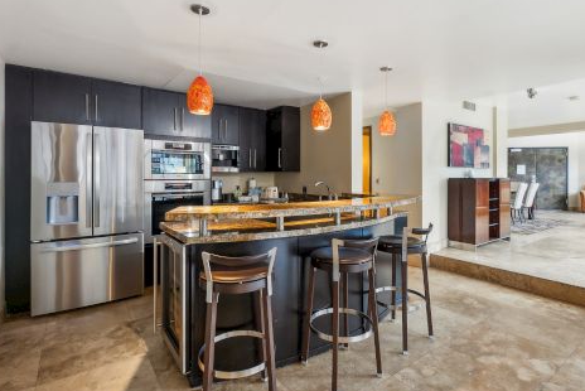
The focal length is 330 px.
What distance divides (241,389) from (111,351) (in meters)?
1.20

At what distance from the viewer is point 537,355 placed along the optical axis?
2506mm

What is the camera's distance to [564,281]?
3.57 meters

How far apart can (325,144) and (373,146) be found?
164 centimetres

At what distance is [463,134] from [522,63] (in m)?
2.36

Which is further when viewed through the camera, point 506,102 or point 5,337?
point 506,102

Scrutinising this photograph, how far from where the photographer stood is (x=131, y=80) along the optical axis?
373 cm

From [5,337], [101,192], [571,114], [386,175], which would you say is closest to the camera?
[5,337]

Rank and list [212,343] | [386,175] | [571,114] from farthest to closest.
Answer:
[571,114]
[386,175]
[212,343]

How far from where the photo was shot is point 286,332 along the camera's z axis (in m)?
2.40

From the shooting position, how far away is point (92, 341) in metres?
2.87

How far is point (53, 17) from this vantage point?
2.32 m

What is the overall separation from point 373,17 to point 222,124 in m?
3.04

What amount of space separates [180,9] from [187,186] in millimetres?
2414

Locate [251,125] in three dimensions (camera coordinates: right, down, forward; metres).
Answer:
(-0.64, -1.12, 5.18)

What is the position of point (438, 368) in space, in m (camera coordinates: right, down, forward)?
(1.03, 1.21, 2.36)

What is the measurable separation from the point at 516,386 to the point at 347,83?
3.31 meters

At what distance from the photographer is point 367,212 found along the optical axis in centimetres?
314

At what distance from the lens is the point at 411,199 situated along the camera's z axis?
324 centimetres

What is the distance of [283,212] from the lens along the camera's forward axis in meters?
2.22

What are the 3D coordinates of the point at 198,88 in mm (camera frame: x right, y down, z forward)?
(-682, -783, 2379)

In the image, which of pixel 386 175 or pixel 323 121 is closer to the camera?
pixel 323 121
